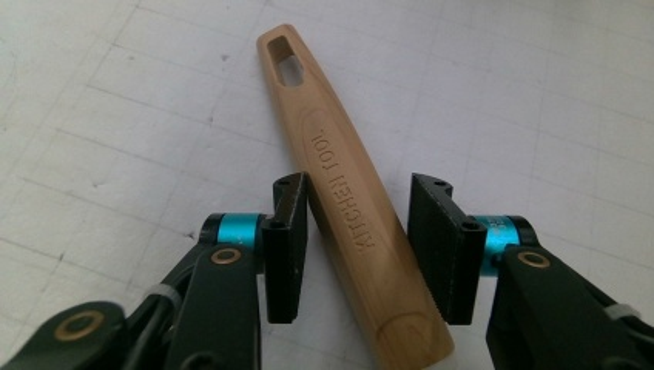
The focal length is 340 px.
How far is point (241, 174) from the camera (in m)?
0.115
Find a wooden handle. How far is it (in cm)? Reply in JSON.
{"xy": [395, 312], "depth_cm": 7.8}
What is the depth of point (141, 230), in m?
0.107
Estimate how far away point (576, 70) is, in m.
0.137
